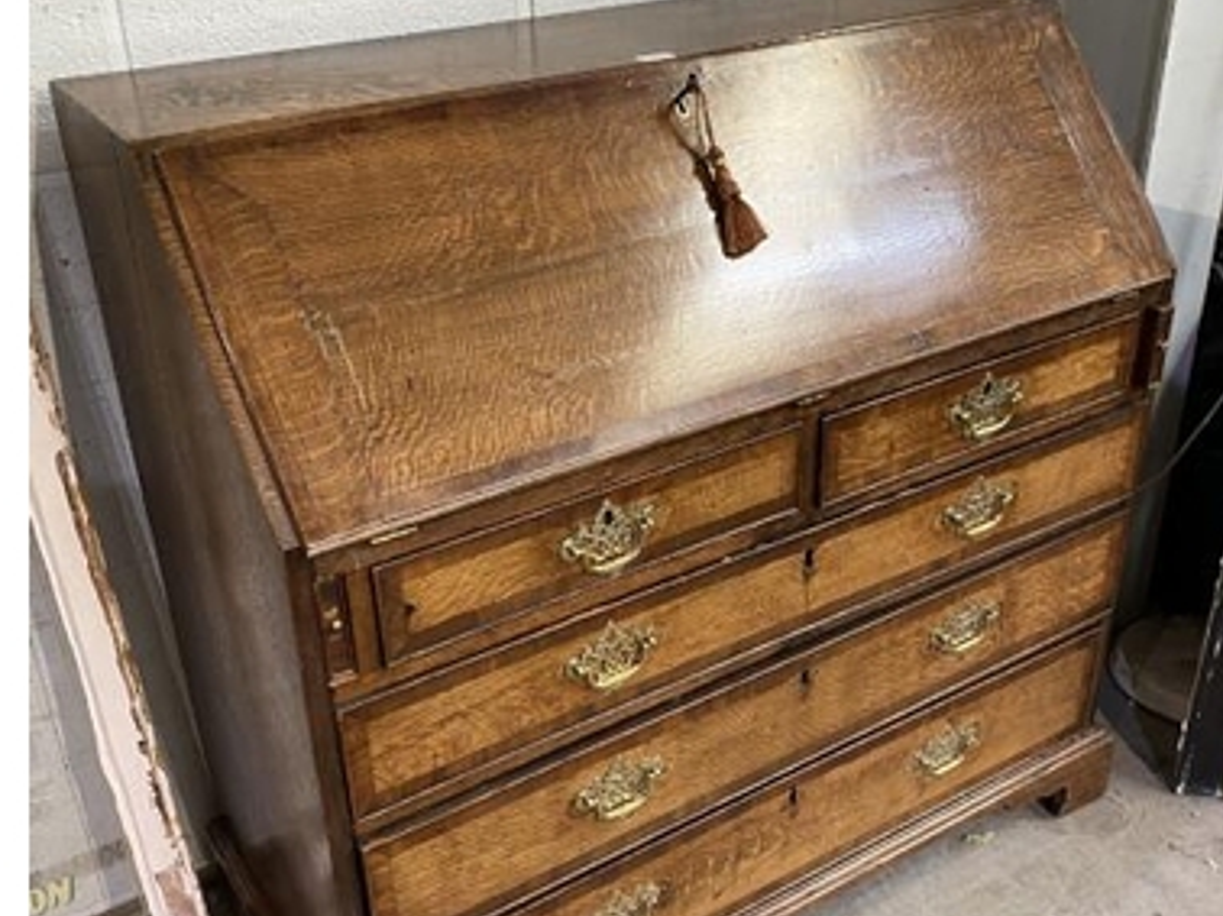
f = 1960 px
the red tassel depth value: 6.1 feet
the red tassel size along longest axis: 0.3 feet
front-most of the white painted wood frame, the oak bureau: The oak bureau
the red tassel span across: 0.1 feet
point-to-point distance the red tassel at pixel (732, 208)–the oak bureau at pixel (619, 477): 1.0 feet
